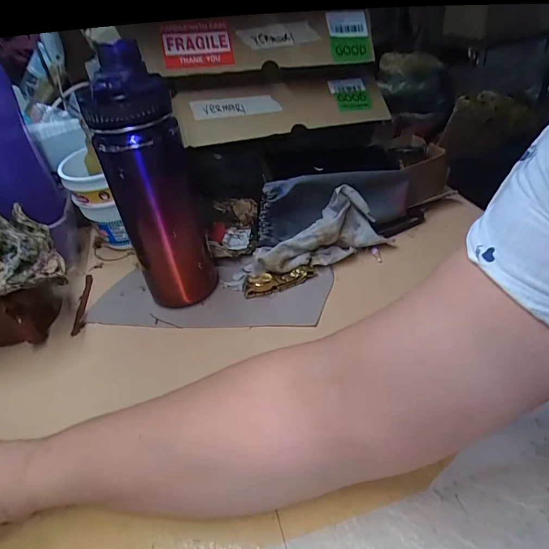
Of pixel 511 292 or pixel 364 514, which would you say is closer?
pixel 511 292

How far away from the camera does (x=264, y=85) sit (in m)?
0.488

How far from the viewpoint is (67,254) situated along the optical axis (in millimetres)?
505

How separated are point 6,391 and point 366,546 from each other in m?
0.335

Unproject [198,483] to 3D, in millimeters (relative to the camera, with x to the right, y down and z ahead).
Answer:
(-43, 119, 231)

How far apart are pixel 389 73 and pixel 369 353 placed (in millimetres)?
2363

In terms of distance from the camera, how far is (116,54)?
31.5 cm

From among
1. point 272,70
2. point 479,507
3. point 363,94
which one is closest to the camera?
point 479,507

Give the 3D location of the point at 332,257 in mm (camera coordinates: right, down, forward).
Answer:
(63, -18, 445)

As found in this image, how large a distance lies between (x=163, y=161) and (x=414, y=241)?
0.956 ft

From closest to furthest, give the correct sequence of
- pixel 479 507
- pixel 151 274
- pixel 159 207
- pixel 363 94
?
1. pixel 479 507
2. pixel 159 207
3. pixel 151 274
4. pixel 363 94

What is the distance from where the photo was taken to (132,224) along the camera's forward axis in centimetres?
38.0

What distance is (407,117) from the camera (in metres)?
2.242

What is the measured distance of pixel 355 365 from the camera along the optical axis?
0.747 ft

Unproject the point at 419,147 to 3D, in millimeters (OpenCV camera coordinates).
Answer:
(185, -163, 521)

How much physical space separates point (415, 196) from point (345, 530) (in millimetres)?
368

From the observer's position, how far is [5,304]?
37.9cm

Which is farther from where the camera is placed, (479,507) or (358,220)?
(358,220)

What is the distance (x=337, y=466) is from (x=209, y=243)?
304 millimetres

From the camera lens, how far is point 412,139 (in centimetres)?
52.8

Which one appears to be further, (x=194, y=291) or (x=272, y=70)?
(x=272, y=70)

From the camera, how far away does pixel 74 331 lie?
1.350 ft

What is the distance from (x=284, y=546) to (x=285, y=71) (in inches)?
18.06
